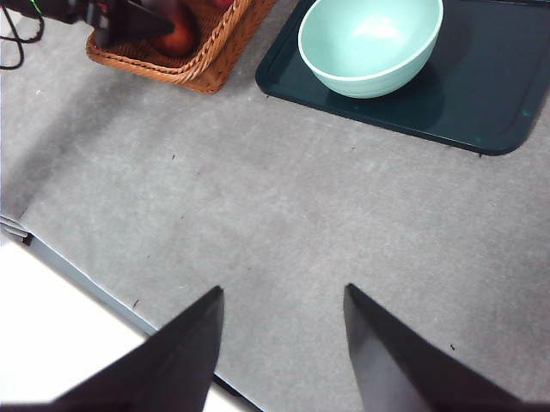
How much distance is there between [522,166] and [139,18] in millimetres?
380

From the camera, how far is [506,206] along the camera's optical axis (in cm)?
28.9

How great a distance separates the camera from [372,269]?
0.996ft

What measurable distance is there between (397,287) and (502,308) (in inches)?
2.72

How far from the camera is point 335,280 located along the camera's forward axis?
31.0cm

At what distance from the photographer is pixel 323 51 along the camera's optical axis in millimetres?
368

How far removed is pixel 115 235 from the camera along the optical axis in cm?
40.9

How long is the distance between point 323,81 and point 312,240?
0.139m

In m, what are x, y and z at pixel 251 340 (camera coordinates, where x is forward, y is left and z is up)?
(0.315, 0.025, -0.110)

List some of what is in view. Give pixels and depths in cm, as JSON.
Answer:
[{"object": "dark tray", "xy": [490, 95], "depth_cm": 32.3}, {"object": "empty teal bowl", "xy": [369, 44], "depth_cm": 38.3}]

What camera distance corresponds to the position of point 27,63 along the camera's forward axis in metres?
0.613

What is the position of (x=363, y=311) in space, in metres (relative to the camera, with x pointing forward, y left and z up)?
(0.101, -0.021, -0.028)

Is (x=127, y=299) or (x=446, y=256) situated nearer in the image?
(x=446, y=256)

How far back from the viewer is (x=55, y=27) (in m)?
0.627

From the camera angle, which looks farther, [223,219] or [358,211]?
[223,219]

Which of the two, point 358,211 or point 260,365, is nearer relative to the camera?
point 260,365

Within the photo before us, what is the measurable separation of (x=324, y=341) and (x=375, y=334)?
219mm

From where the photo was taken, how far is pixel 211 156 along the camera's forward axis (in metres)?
0.406
